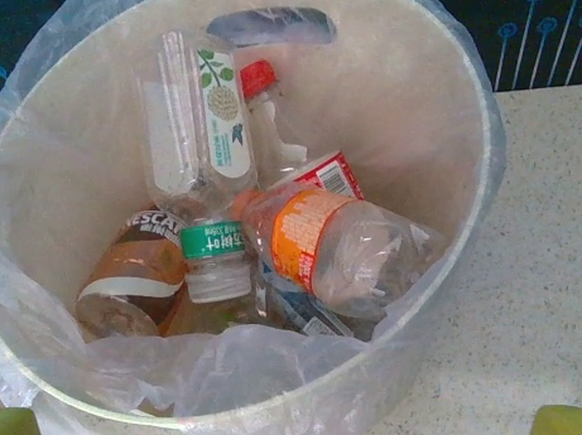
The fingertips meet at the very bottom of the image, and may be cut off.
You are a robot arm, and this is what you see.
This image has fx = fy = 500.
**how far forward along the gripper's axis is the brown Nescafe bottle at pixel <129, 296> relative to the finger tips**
About 17.1 centimetres along the axis.

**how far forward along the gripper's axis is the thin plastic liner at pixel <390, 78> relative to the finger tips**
About 23.9 centimetres along the axis.

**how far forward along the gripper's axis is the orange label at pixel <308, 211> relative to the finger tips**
About 17.9 centimetres along the axis.

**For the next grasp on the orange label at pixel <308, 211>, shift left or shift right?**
From what I can see, right.

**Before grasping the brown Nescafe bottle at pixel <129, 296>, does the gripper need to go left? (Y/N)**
Y

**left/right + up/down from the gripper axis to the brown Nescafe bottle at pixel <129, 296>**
You'd move 8.5 centimetres left and 7.7 centimetres down.

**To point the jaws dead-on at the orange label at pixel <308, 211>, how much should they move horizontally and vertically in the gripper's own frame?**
To line the gripper up with the orange label at pixel <308, 211> in its own frame, it should move 1.5 centimetres right and 2.7 centimetres down.

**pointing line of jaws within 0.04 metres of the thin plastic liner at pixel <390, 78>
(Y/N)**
N

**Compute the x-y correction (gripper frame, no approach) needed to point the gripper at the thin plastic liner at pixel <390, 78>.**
It's 6.6 centimetres right and 3.3 centimetres up in the gripper's frame.

